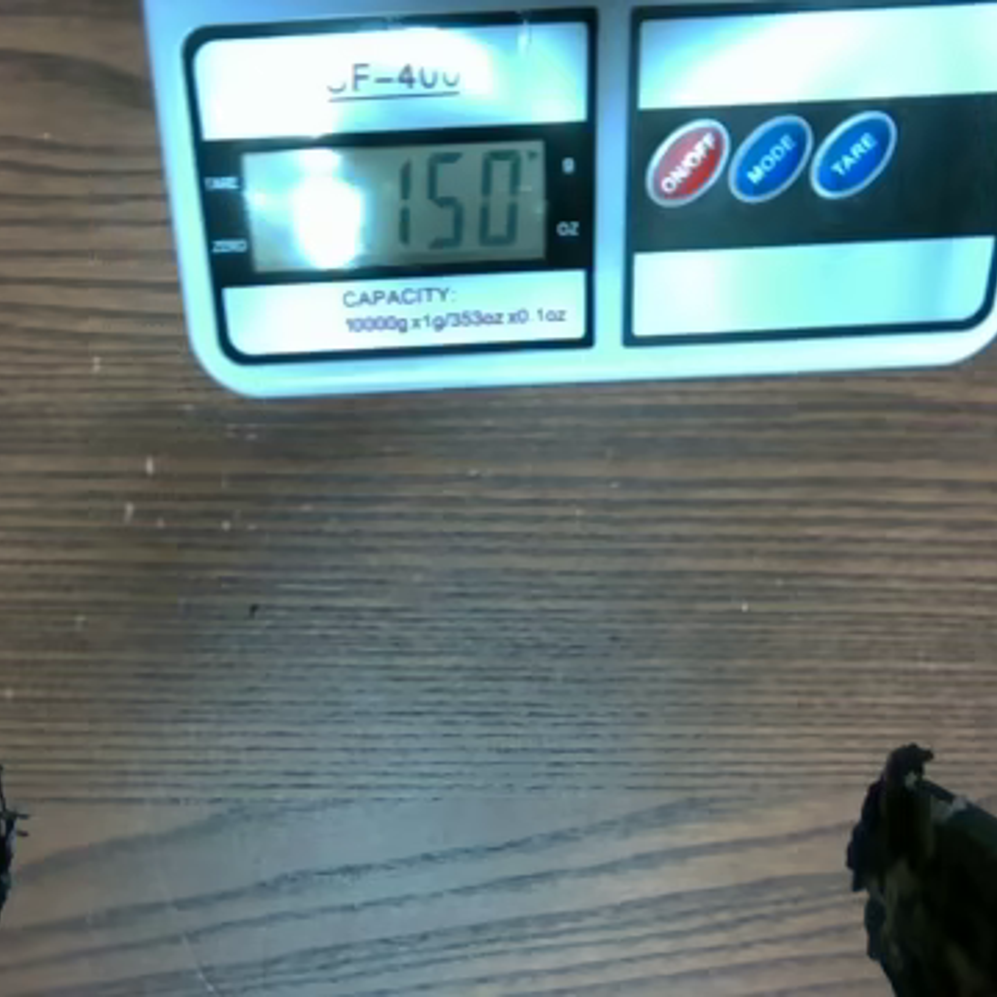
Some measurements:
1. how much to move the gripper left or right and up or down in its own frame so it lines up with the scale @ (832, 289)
Right: 0.071 m, then up: 0.035 m.
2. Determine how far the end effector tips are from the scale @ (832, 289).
0.122 m.
